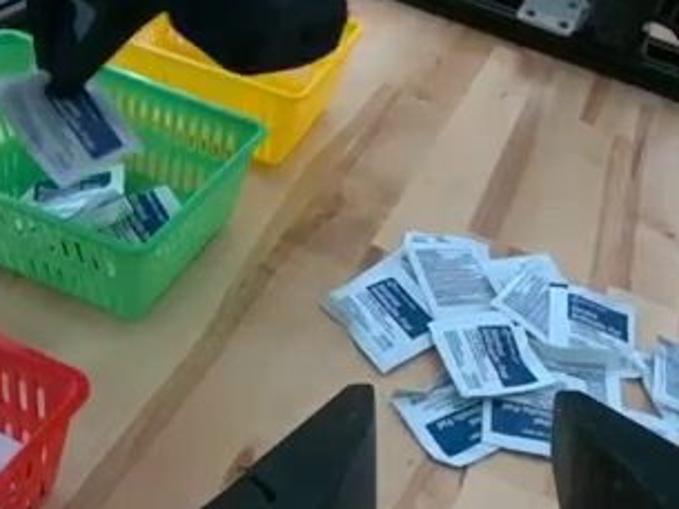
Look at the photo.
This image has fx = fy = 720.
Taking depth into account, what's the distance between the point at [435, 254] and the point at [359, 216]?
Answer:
5.2 centimeters
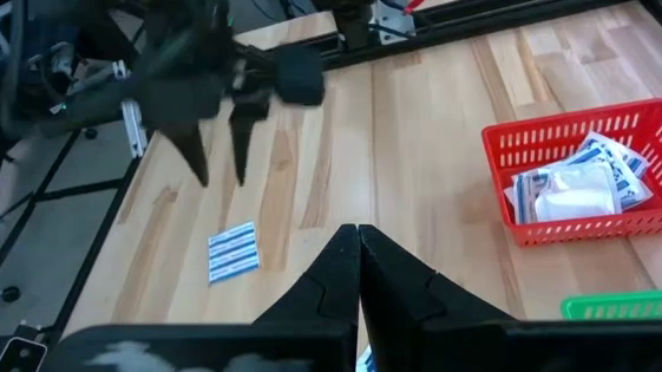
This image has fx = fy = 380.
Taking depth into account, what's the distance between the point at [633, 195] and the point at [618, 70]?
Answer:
19.5 centimeters
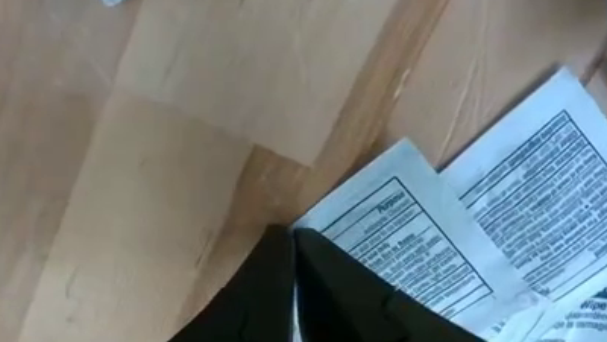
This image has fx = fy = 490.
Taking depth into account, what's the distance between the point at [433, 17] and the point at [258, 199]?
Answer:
5.0 centimeters
